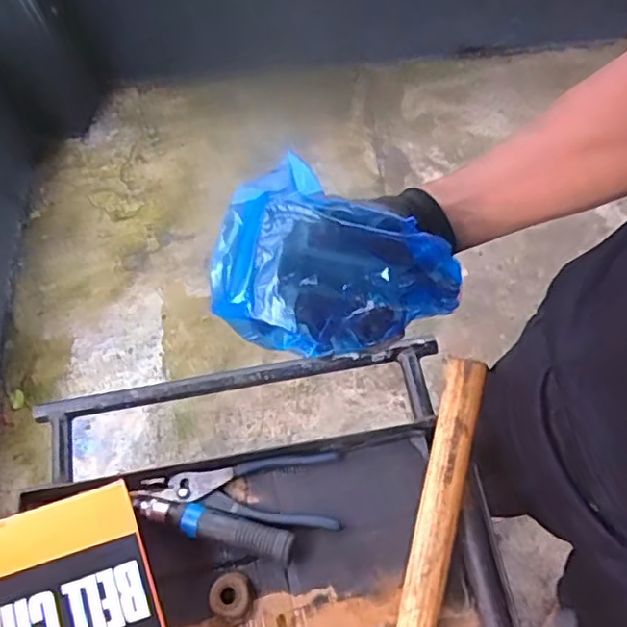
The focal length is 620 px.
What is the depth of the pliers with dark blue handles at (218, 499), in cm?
63.1
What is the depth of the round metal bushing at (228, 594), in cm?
59.0
